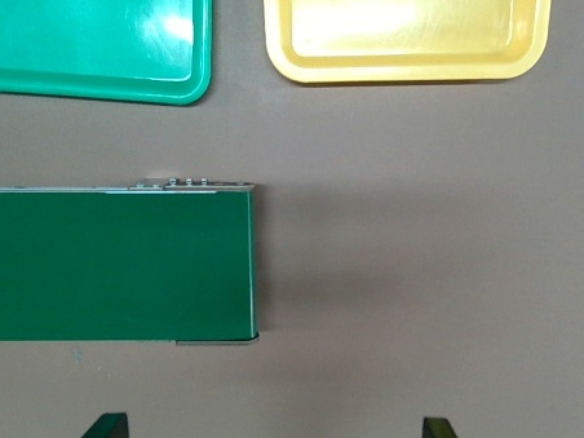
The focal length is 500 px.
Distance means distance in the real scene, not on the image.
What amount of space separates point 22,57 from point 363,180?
1.177 ft

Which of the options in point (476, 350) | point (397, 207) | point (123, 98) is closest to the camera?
point (123, 98)

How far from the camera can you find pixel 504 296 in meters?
0.553

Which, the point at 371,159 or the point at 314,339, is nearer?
the point at 371,159

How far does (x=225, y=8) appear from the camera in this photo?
49.3cm

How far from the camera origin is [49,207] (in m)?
0.470

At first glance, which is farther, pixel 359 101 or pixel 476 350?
pixel 476 350

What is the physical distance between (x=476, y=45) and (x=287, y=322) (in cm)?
35.1

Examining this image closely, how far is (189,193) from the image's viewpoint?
0.465 metres

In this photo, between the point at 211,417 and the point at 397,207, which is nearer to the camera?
the point at 397,207

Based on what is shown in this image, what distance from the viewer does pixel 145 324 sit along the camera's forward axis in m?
0.493

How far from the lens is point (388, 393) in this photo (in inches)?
22.95

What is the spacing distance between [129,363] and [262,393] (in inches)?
6.26

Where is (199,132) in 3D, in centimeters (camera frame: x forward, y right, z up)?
(52.0, -9.4, 8.8)

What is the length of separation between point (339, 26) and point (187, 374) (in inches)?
16.33

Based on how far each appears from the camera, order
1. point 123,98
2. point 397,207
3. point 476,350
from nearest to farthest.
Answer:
point 123,98 < point 397,207 < point 476,350

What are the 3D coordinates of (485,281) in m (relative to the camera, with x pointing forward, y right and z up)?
(0.549, 0.217, -0.070)

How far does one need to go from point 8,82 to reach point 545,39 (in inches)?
20.11

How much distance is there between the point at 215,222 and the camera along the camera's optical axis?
0.473m

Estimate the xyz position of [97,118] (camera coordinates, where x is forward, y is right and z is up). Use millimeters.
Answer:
(519, -196, 101)

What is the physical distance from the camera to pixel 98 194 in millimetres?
466

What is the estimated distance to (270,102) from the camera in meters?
0.512

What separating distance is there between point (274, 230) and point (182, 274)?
111 millimetres
